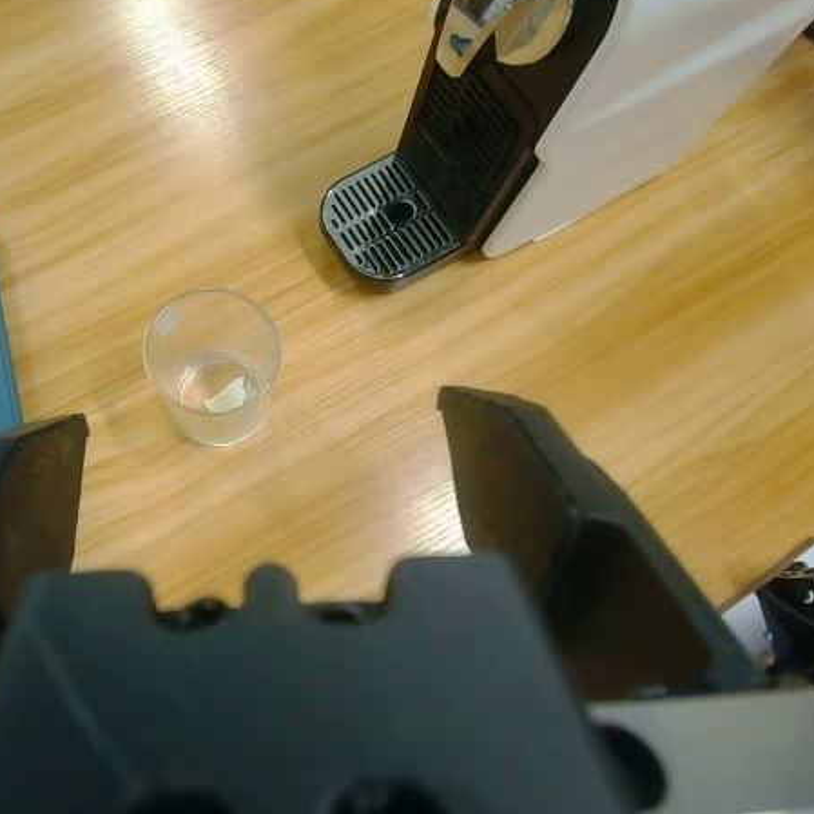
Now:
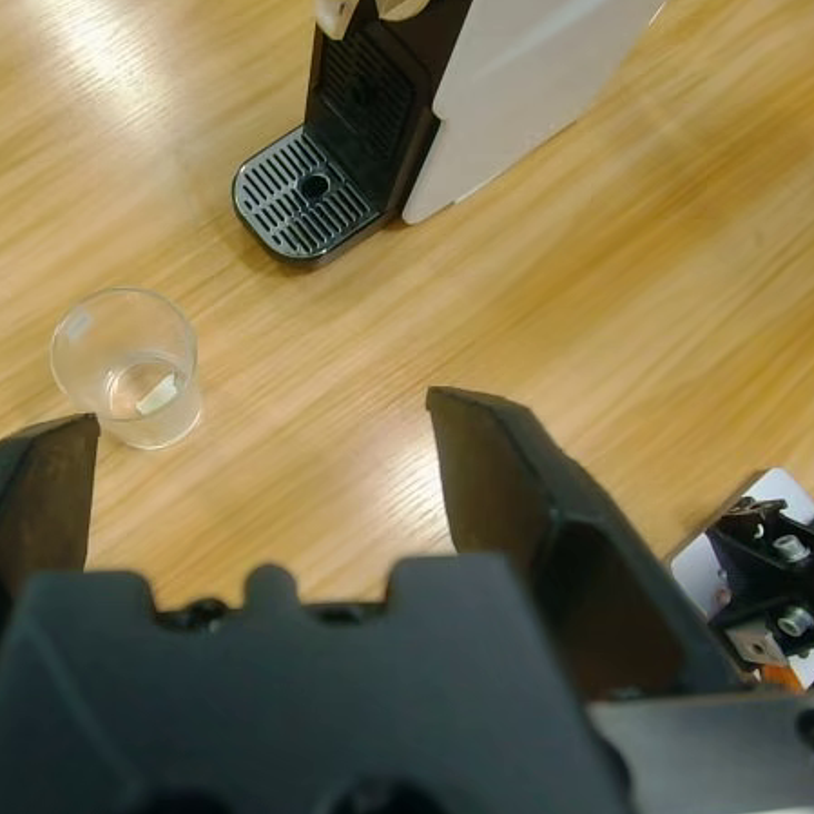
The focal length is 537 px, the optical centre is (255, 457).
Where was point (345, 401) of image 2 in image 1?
[407, 422]
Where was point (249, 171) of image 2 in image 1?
[338, 191]
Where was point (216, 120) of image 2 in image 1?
[309, 140]
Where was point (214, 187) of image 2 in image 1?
[301, 203]
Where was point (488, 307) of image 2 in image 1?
[557, 346]
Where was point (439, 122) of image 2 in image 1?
[538, 163]
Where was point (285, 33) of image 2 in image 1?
[382, 64]
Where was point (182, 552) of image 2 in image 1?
[234, 549]
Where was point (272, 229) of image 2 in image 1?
[356, 248]
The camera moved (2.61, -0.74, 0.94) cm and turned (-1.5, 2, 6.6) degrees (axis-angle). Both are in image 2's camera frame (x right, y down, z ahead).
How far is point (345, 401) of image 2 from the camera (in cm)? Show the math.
Same point in image 1: (407, 422)
Lens distortion: small
Without the rotation = (407, 422) rotated by (1.5, -2, -6.6) degrees = (382, 392)
Parallax in x = 382 - 345 = 37 px
Pixels from centre = 382 - 255 = 127 px
Depth = (focal length * move right - pixels from centre * move ahead) / parallax = (537 * 2.61 - 127 * 0.94) / 37 = (1401.57 - 119.38) / 37 = 1282.19 / 37 = 34.7 cm
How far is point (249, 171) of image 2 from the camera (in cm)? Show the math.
Same point in image 1: (338, 191)
Lens distortion: small
Without the rotation = (338, 191) rotated by (1.5, -2, -6.6) degrees = (288, 168)
Parallax in x = 288 - 249 = 39 px
Pixels from centre = 288 - 255 = 33 px
Depth = (focal length * move right - pixels from centre * move ahead) / parallax = (537 * 2.61 - 33 * 0.94) / 39 = (1401.57 - 31.02) / 39 = 1370.55 / 39 = 35.1 cm
